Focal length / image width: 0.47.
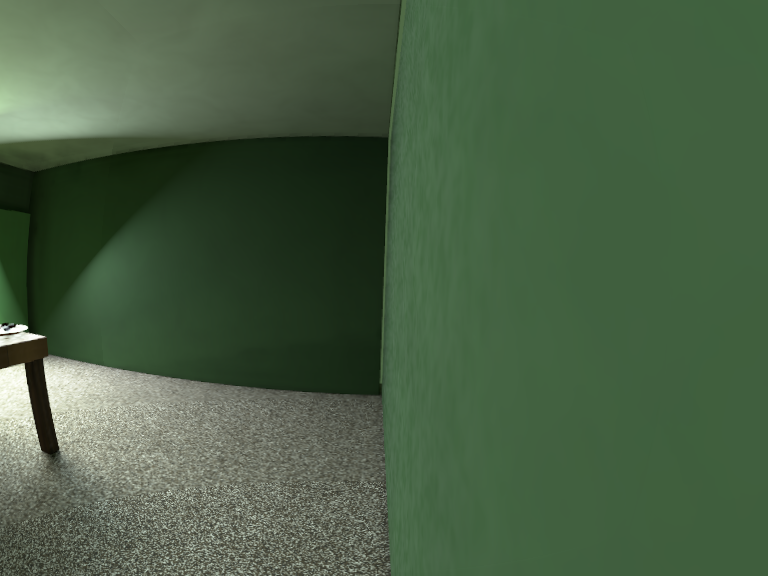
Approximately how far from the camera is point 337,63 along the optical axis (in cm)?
189.3

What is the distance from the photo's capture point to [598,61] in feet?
0.36

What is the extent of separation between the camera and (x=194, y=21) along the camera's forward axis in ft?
4.33

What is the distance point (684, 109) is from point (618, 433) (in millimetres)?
107

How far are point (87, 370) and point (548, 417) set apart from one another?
4394 mm

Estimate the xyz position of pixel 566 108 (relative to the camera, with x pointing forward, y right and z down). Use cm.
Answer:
(14.1, 8.6, -8.5)

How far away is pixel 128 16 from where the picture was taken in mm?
1127

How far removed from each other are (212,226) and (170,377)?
1609mm

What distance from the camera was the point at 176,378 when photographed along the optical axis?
3.20 meters

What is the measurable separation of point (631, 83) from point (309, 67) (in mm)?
2317

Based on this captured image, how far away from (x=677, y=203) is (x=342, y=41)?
2.09 metres

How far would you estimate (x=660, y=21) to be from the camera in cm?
6.8

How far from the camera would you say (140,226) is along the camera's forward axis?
10.254 feet

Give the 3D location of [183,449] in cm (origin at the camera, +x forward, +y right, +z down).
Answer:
(185.9, -125.0, 100.7)

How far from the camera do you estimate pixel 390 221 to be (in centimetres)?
255.1

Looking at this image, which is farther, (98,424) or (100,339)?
(100,339)

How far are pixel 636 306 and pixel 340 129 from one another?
3.25 metres

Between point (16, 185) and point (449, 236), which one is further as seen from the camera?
point (16, 185)

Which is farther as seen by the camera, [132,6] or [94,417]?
[94,417]

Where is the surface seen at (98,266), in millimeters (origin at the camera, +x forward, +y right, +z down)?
(3128, -3160, -238)

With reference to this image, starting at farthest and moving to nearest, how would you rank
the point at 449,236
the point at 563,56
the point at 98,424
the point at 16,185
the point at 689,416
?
the point at 16,185, the point at 98,424, the point at 449,236, the point at 563,56, the point at 689,416

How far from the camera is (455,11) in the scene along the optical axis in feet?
1.18

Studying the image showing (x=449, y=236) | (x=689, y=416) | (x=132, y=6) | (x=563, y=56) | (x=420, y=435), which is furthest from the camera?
(x=132, y=6)
